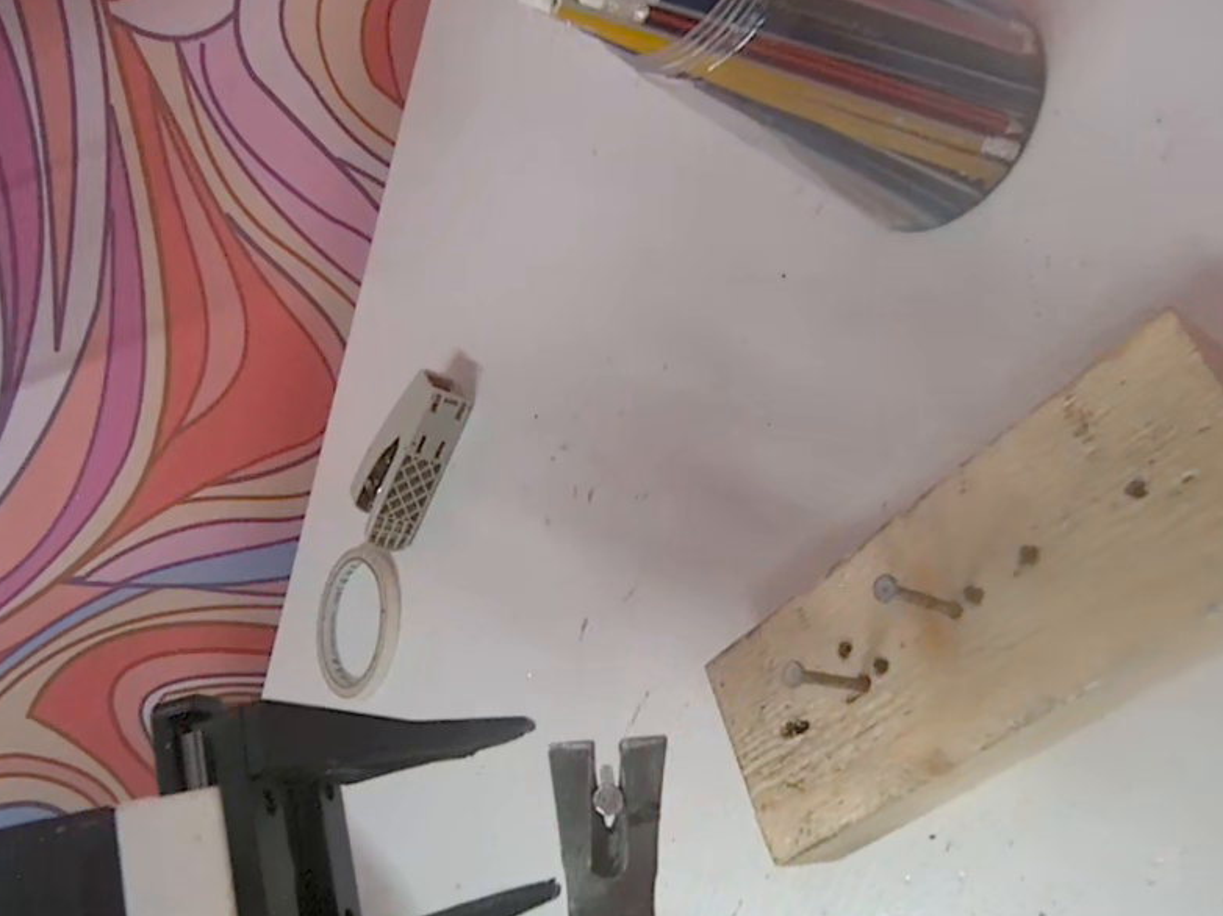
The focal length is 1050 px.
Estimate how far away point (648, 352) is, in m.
0.527
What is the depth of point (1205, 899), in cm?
31.8
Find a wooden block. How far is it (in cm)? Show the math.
Pixel: (1118, 538)
Edges: (914, 505), (1078, 724)
Span in the image = sqrt((1078 - 914)^2 + (724 - 505)^2) = 274 px
Actual span ≈ 8.4 cm
Depth = focal length * actual span / span in the image = 1050 * 8.4 / 274 = 32.2 cm
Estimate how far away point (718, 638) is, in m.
0.472
